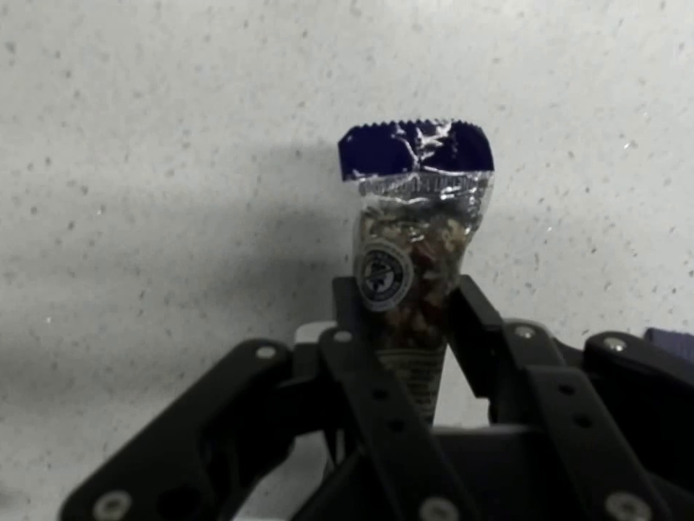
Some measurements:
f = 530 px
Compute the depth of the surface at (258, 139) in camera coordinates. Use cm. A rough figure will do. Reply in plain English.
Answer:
From the lens, the surface at (258, 139) is about 19 cm away.
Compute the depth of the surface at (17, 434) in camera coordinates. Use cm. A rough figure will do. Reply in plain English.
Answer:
From the lens, the surface at (17, 434) is about 21 cm away.
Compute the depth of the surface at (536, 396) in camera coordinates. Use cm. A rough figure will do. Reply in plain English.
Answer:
From the lens, the surface at (536, 396) is about 10 cm away.
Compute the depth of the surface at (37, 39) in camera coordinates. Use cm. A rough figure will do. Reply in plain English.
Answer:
From the lens, the surface at (37, 39) is about 17 cm away.
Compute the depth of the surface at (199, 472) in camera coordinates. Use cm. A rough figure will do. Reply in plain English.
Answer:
From the lens, the surface at (199, 472) is about 8 cm away.
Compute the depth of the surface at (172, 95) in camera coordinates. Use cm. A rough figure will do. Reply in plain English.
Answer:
From the lens, the surface at (172, 95) is about 18 cm away.
